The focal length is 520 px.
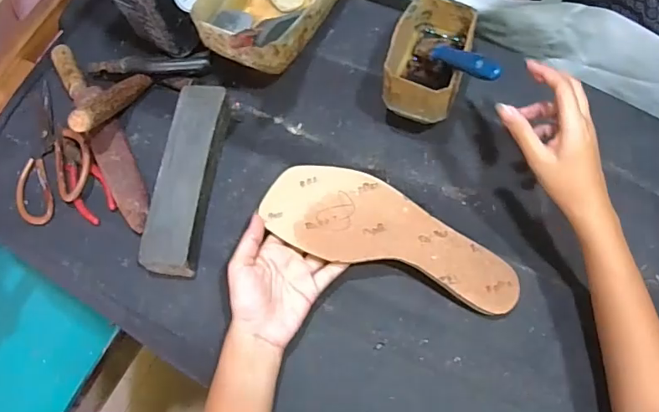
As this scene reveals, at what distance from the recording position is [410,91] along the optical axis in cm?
48.6

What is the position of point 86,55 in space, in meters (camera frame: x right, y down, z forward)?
(-0.335, -0.205, 0.632)

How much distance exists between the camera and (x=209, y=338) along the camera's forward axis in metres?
0.457

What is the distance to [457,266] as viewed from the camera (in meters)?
0.439

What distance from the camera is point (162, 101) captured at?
0.577 m

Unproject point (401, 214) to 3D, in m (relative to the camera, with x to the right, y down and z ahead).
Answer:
(0.064, 0.007, 0.453)

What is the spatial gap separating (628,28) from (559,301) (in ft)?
1.483

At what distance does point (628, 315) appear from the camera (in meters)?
0.346

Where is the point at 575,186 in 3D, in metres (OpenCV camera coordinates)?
(0.192, -0.015, 0.373)

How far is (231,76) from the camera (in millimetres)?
603

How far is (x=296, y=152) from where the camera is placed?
55.2 centimetres

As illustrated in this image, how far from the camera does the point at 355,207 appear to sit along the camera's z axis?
1.490 feet

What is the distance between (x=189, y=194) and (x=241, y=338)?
151 millimetres

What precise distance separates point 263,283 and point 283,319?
0.034m

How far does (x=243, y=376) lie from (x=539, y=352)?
0.265 metres

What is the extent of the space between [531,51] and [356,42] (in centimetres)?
35.1

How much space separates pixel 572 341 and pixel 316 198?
0.273 metres

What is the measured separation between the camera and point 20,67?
61.6 centimetres
